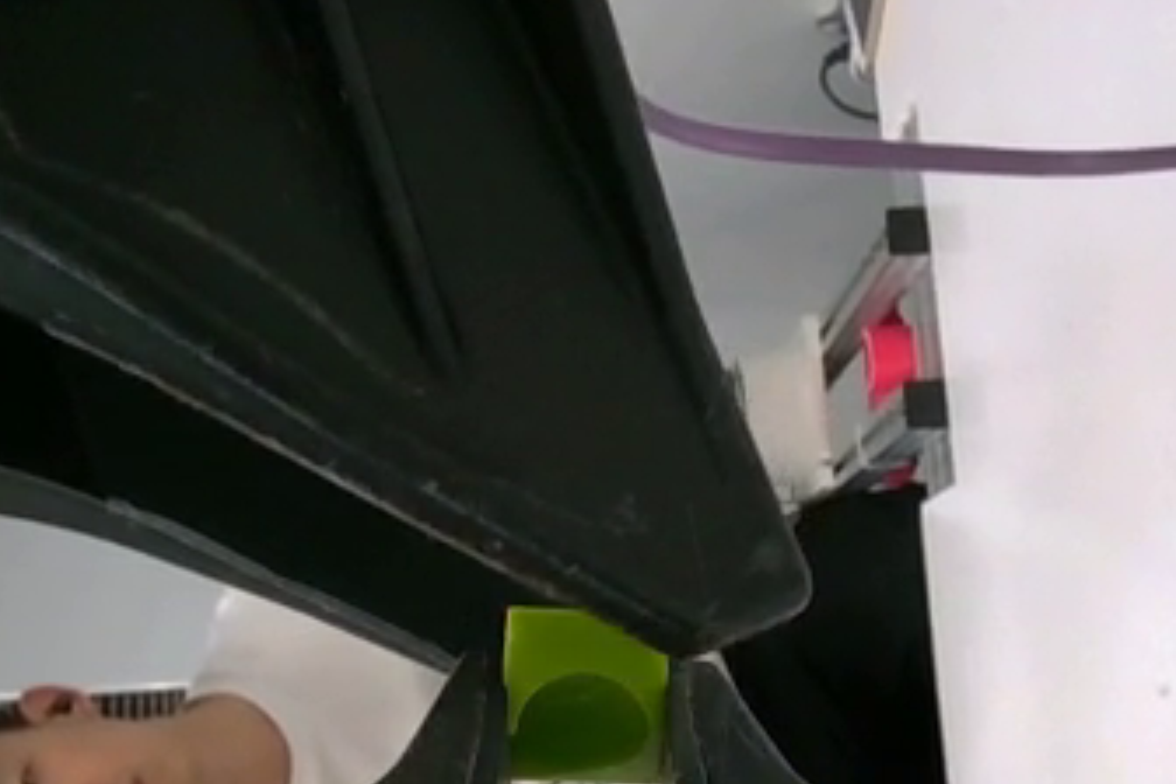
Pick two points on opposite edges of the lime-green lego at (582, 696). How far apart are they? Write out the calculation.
Real size ≈ 1.5 cm
Opposite edges: (509, 696), (666, 696)
Apparent size = 666 − 509 = 157 px
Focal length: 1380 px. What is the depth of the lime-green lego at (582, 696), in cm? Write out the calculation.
Distance from the camera = focal length × real size / apparent size = 1380 × 1.5 / 157 = 13.2 cm
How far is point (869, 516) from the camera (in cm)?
104.8
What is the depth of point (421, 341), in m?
0.116
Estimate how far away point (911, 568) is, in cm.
99.6
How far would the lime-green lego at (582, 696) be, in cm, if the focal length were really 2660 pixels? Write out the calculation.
Distance from the camera = focal length × real size / apparent size = 2660 × 1.5 / 157 = 25.4 cm
